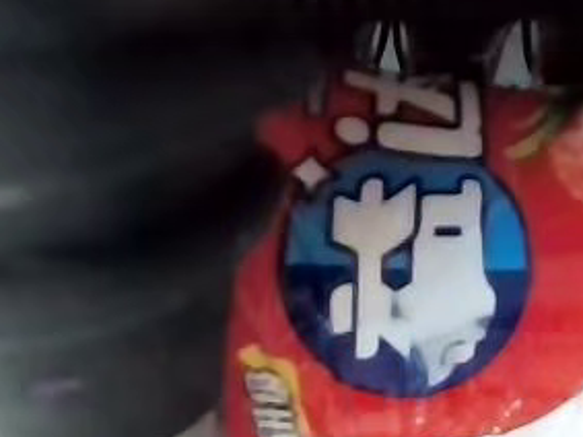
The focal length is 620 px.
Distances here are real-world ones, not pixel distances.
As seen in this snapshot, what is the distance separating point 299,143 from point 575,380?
4.9 centimetres

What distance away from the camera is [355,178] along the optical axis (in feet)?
0.274

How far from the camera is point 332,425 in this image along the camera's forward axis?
8.3cm

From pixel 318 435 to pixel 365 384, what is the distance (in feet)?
0.034

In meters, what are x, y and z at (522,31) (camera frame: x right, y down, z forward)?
(0.034, -0.027, 0.097)

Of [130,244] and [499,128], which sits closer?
[130,244]

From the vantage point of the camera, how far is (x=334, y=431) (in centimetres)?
8.3

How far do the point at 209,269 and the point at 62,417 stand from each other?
2.3 cm

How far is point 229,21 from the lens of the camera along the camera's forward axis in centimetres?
5.6

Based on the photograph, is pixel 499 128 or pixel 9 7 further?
pixel 499 128

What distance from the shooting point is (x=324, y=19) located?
89 mm

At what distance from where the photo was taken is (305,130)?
8.5 centimetres

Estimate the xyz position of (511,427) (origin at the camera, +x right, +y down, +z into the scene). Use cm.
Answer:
(3.1, 2.9, 8.2)

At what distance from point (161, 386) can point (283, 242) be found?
0.025 metres

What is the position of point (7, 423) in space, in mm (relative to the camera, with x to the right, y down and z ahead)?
(-30, 22, 65)

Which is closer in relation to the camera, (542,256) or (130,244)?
(130,244)

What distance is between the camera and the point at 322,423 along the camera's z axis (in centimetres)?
8.3

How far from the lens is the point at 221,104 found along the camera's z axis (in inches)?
2.26

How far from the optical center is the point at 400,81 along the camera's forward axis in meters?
0.090

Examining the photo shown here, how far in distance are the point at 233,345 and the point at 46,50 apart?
0.146 ft
